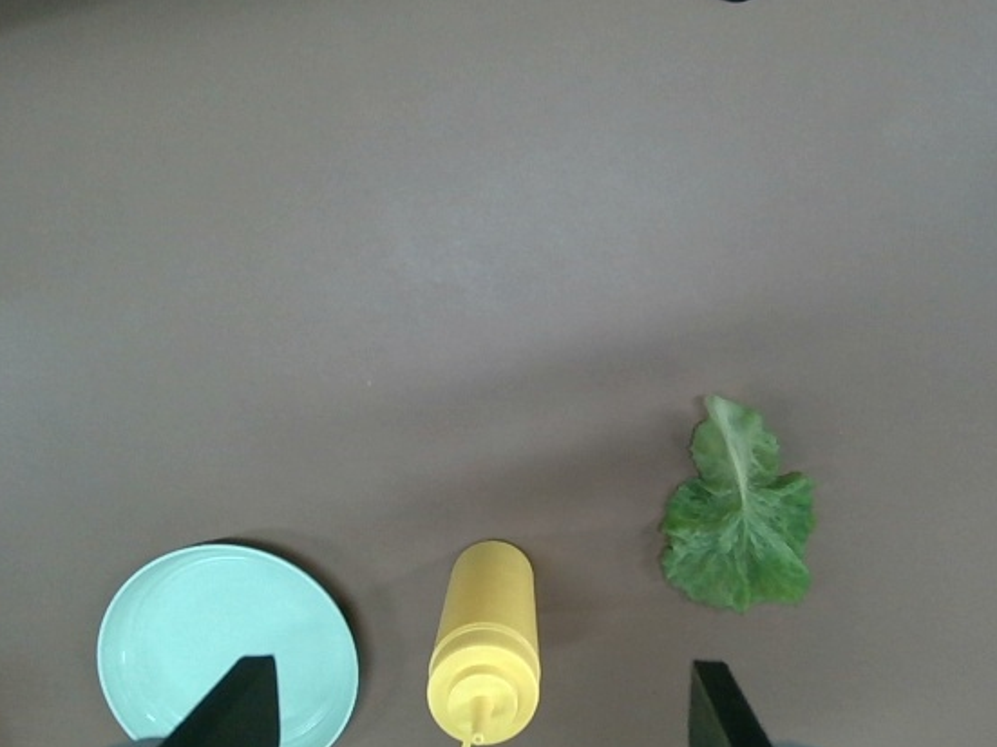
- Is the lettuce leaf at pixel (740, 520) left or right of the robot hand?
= right
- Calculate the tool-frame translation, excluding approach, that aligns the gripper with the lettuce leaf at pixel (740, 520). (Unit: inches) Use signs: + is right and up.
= [6.5, -2.1]
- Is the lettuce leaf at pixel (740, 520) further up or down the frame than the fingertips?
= up
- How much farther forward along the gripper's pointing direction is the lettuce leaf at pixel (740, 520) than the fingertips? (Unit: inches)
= 13.7
